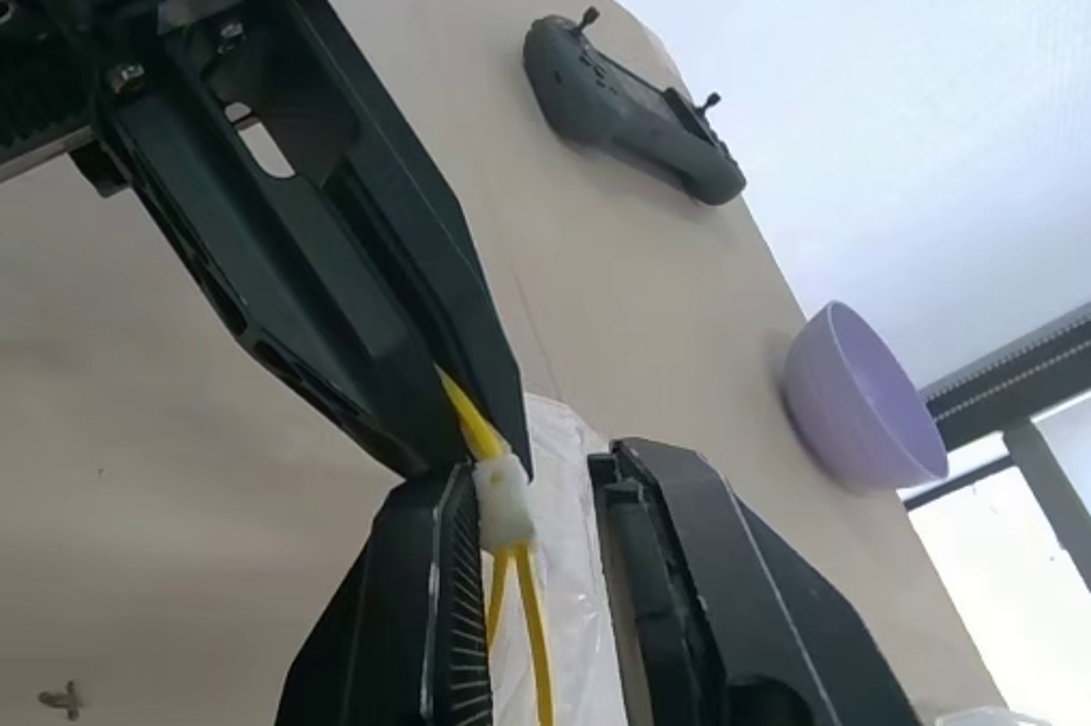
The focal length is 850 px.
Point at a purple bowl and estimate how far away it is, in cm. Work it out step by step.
Location: (864, 422)
Endpoints: (804, 331), (906, 484)
Size in pixels = sqrt((906 - 804)^2 + (484 - 331)^2) = 184 px
Real size: about 10.3 cm
Distance = focal length * real size / size in pixels = 850 * 10.3 / 184 = 47.6 cm
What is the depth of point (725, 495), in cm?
7.5
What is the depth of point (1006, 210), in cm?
74.0
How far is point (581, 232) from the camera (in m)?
0.436
